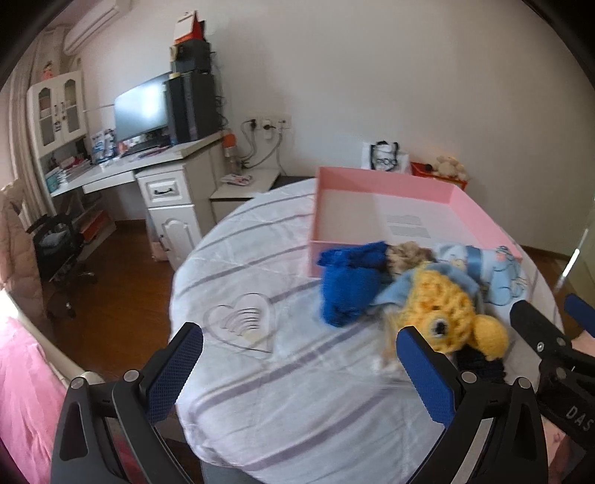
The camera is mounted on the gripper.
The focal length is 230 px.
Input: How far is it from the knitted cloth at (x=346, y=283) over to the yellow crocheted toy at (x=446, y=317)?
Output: Just about 8.7 cm.
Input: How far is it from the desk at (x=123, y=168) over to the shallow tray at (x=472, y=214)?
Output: Just about 150.2 cm.
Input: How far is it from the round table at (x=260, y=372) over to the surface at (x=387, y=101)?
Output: Just about 155.5 cm.
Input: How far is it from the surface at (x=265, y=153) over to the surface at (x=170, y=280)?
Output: Just about 103.6 cm.
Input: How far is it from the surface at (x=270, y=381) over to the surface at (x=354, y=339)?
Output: Just about 8.0 cm.
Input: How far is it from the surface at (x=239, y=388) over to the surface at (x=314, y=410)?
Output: Just about 6.1 cm.
